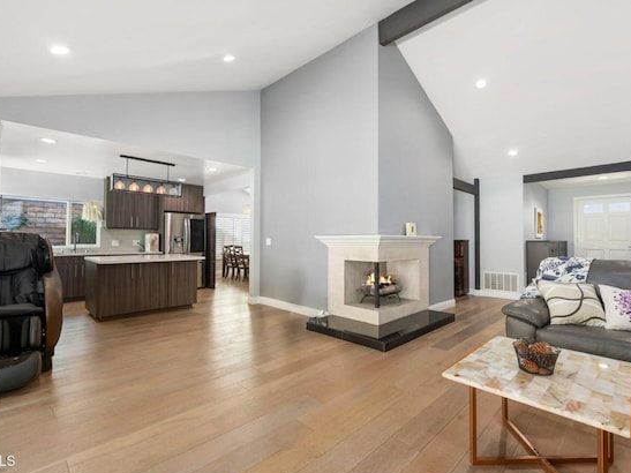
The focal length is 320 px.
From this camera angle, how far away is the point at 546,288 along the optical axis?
2.75 metres

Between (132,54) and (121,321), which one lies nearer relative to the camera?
(132,54)

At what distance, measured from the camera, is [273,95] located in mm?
5470

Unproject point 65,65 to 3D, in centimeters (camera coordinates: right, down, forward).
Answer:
(-241, -166, 325)

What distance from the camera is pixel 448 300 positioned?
17.3ft

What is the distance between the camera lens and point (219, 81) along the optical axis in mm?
4802

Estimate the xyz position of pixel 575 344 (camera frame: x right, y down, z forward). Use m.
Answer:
(1.98, 0.82, 2.30)

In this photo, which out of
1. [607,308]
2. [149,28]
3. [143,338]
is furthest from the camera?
[143,338]

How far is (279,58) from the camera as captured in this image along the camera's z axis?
4.45 metres

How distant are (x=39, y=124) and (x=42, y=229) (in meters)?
3.67

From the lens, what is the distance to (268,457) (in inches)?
66.4

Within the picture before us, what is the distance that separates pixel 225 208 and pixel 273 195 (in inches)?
211

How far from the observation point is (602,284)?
2.68m

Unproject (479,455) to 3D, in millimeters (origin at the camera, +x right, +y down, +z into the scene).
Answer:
(883, 1173, 1654)

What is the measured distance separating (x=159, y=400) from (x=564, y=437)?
2.60 meters

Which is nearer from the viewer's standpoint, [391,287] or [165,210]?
[391,287]

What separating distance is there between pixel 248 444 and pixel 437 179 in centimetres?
457

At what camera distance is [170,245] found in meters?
7.23

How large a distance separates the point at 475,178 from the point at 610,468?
6052mm

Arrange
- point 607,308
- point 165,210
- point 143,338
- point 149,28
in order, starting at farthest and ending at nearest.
point 165,210 → point 143,338 → point 149,28 → point 607,308

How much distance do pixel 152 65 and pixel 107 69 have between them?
1.47ft

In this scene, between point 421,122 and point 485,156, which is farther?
point 485,156

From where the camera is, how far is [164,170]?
6213mm
